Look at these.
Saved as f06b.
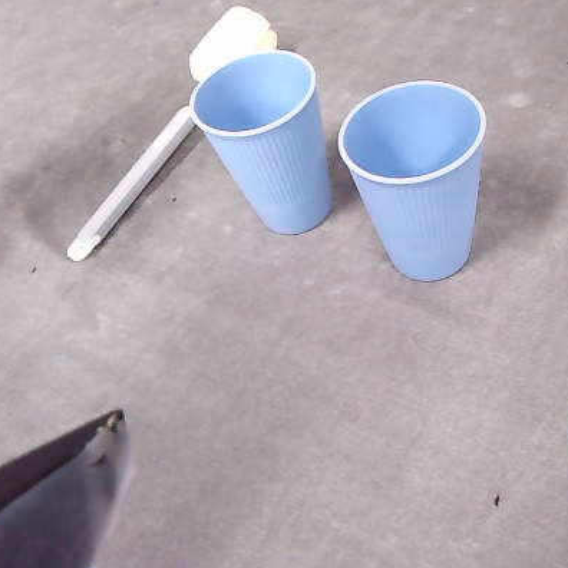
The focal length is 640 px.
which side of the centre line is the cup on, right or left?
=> right
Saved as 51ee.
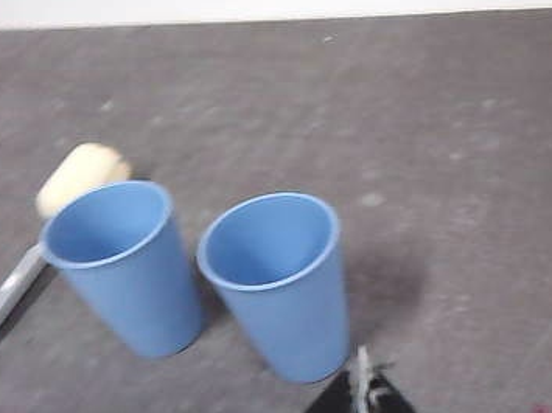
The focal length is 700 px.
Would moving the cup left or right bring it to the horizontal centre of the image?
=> right
